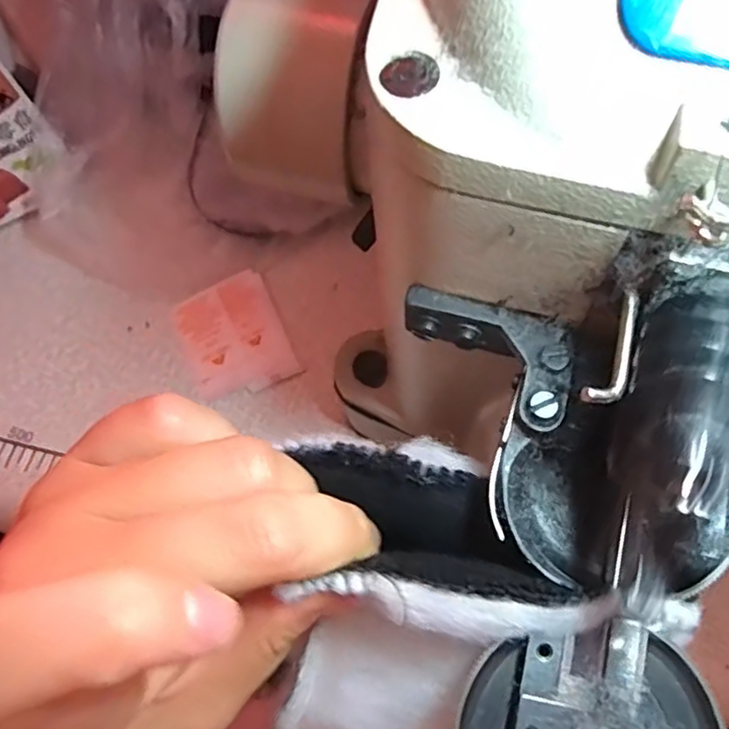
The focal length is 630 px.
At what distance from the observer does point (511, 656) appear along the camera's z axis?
0.433 ft

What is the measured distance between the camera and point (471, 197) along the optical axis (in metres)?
0.12

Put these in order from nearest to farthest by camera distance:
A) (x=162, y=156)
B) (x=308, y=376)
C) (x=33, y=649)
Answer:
(x=33, y=649) → (x=308, y=376) → (x=162, y=156)

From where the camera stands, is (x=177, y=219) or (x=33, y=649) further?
(x=177, y=219)

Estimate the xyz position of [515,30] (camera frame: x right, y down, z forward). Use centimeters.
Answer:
(2.5, -5.3, 10.7)

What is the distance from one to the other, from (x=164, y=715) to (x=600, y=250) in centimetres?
14.1

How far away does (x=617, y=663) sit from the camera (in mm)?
126

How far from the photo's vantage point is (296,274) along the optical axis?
341 millimetres

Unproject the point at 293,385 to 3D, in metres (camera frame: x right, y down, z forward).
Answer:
(-0.033, 0.013, 0.319)

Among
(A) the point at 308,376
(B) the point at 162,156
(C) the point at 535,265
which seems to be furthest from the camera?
(B) the point at 162,156

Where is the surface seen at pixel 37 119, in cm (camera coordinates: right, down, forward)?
(-15.0, -11.0, 33.1)

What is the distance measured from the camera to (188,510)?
0.13m

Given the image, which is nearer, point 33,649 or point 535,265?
point 33,649

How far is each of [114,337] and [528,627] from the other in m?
0.28

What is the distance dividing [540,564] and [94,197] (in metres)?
0.30

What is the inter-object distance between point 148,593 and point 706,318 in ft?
0.33

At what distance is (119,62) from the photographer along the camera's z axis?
339 mm

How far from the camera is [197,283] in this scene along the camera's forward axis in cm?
34.4

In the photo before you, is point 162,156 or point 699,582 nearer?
point 699,582

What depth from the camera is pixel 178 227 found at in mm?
351

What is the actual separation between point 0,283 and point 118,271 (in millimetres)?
67

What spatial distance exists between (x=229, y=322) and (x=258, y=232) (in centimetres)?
4.8

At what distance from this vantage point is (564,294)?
136 millimetres
